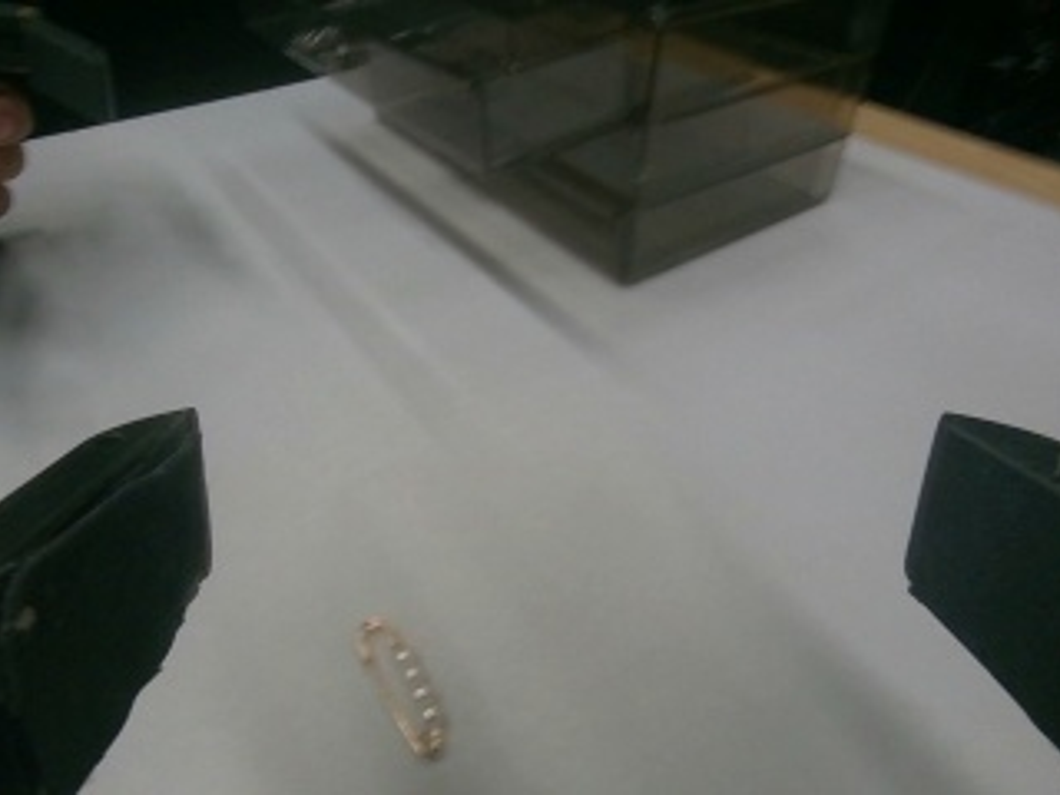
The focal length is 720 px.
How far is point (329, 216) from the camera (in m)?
0.36
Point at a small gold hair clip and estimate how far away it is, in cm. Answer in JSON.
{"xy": [402, 687], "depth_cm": 17.8}
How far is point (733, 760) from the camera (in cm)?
16.3
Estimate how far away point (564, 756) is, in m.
0.17
